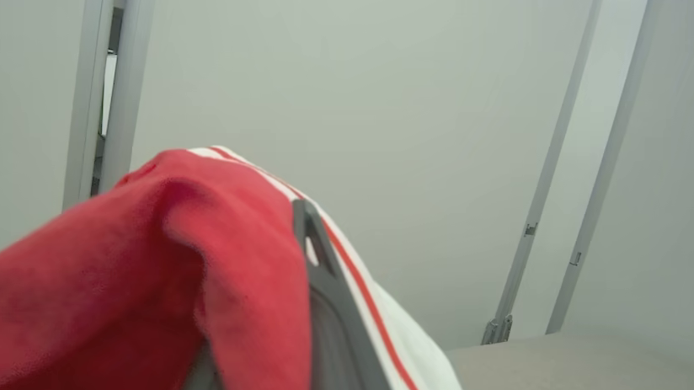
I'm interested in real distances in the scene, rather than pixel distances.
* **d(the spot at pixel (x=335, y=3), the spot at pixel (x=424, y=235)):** 55 cm.
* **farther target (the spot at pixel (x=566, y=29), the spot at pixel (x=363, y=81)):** The spot at pixel (x=566, y=29).
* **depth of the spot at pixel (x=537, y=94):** 108 cm.
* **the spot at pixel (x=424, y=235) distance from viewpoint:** 98 cm.
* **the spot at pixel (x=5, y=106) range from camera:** 42 cm.
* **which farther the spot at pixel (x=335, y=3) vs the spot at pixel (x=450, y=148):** The spot at pixel (x=450, y=148).
